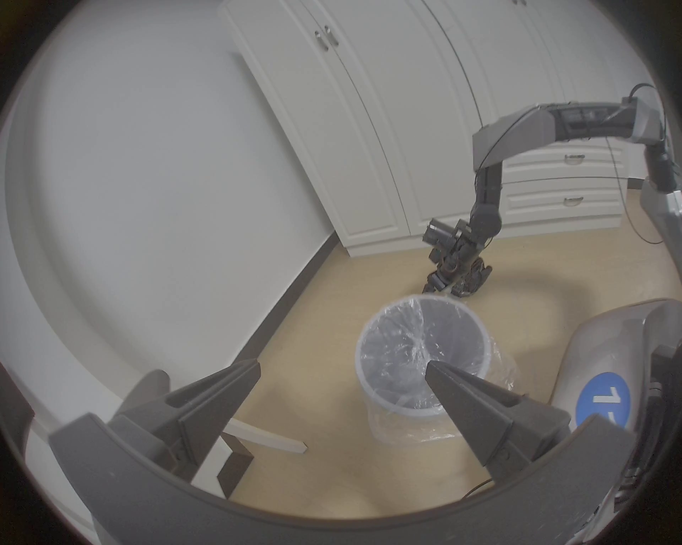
1. the spot at <384, 249> or the spot at <309, 338> nearer to camera
the spot at <309, 338>
2. From the spot at <441, 261>, how far is the spot at <384, 249>, in cm? No need to be exact.
63 centimeters
3. The spot at <241, 321>: more than 30 centimeters from the lens or not? True or false?
true
4. Work out how far the spot at <185, 272> is from the camera's viewpoint. Answer in cm. No need to be exact.
55 centimeters
5. How much distance separates the camera from the spot at <333, 193>, in cm? No need to be exact.
88 centimeters
6. 91 centimeters: is the spot at <441, 261> farther than that from the camera? True or false?
false
7. Work out how far the spot at <331, 128> is from the camera's viewpoint. Answer in cm. No need to be exact.
66 centimeters
8. What is the true 3D distance from the spot at <241, 321> to the spot at <309, 338>, in cm? No need to be exact.
31 centimeters
